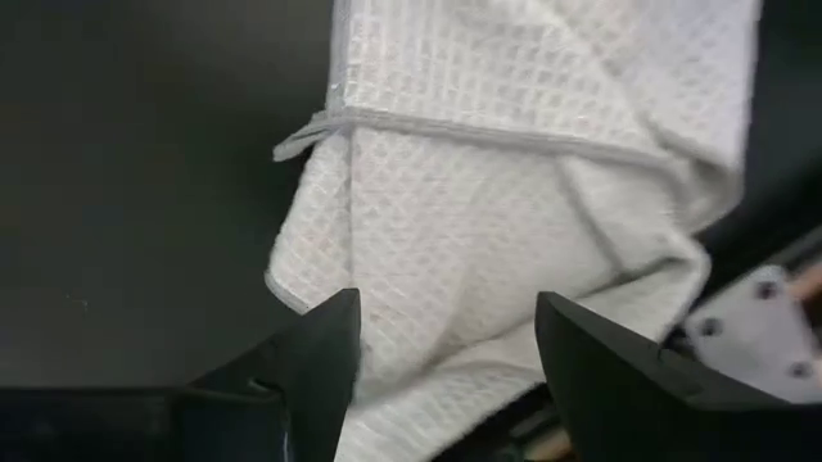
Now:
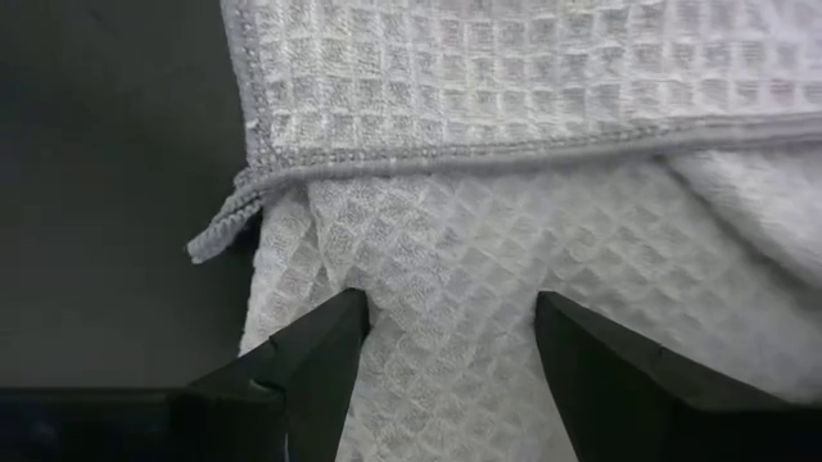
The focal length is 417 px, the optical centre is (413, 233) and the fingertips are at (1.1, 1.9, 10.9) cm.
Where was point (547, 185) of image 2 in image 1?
[489, 157]
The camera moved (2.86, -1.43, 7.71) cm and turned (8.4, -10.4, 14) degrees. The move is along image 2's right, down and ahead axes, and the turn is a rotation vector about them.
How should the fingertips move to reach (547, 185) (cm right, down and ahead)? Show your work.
Same point in image 1: (489, 157)
Lens distortion: small
Without the rotation = (489, 157) rotated by (-8.4, 10.4, -14) degrees = (554, 191)
Disparity in x = 554 - 547 = 7 px, too small to triangulate
Estimated depth ≈ 10.5 cm
Right of the camera = (x - centre x) * depth / focal length = (547 - 413) * 10.5 / 417 = 3.4 cm
Down from the camera = (y - centre y) * depth / focal length = (185 - 233) * 10.5 / 417 = -1.2 cm
From the fingertips = (right, down, depth) - fingertips = (3.4, -1.2, 10.5) - (1.1, 1.9, 10.9) = (2.3, -3.1, -0.4) cm
Between the fingers? no
